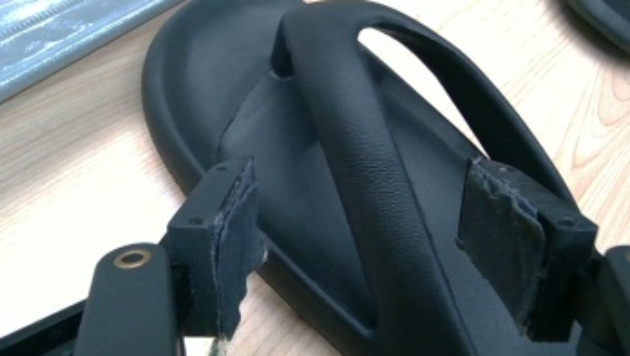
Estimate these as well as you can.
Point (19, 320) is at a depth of 136 millimeters.
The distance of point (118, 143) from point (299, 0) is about 115 millimeters.
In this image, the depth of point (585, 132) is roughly 231 millimeters.
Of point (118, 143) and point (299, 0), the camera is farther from point (299, 0).
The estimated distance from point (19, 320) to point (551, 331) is 162 millimeters.
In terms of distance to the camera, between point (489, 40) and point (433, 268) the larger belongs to point (489, 40).
